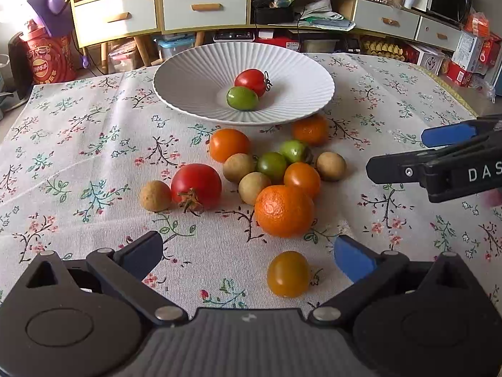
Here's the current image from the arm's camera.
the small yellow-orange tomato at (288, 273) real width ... 0.03 meters
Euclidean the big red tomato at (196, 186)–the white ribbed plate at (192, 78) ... 0.18 meters
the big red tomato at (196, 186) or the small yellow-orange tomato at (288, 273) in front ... The small yellow-orange tomato
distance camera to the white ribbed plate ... 0.32 meters
